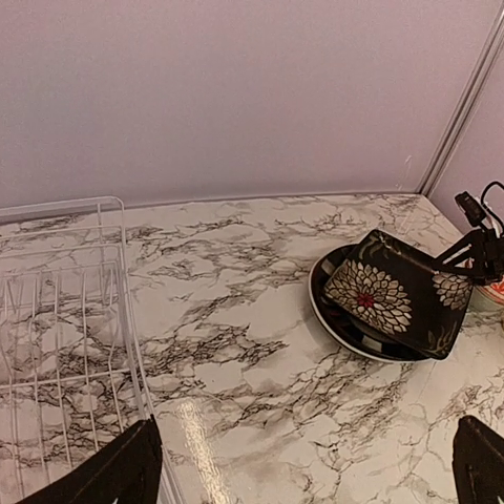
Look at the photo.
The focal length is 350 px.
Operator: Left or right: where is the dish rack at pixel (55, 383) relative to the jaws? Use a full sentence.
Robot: In this image, the dish rack at pixel (55, 383) sits on the gripper's left.
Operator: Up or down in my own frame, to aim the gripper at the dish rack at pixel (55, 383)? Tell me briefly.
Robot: Shift down.
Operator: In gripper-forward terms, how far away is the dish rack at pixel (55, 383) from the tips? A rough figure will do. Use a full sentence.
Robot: Measured along the approach axis, the fingertips are short of the dish rack at pixel (55, 383) by 16 centimeters.
